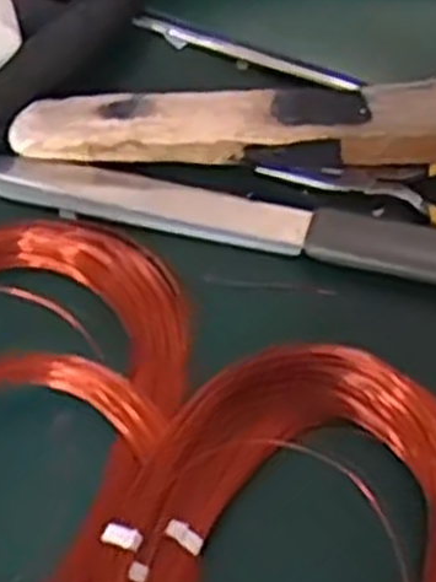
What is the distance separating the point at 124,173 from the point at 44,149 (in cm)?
3.3

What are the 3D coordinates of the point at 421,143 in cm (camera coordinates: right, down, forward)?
(8.0, -5.8, 36.7)

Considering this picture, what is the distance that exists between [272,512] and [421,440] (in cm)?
5.7

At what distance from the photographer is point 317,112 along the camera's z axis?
37.6 centimetres

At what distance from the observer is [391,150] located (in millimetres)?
372

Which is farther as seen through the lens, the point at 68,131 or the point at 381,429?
the point at 68,131

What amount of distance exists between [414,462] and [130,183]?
0.16 meters

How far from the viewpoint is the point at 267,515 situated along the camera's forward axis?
330 millimetres

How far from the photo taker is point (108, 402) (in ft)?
1.11

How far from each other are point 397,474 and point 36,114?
20.2 centimetres

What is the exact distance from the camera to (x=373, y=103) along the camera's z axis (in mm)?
378

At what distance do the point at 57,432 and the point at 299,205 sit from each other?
5.02 inches

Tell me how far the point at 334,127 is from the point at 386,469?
0.442 feet

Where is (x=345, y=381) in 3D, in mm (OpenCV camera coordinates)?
(45, 31, 331)

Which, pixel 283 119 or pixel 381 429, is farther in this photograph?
pixel 283 119

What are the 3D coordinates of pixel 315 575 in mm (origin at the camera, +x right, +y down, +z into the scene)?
(33, 95, 325)

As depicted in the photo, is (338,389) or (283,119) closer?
(338,389)

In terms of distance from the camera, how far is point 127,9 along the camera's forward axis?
0.42 metres

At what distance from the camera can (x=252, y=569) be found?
326 mm

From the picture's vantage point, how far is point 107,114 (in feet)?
1.27

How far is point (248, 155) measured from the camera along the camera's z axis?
1.266ft
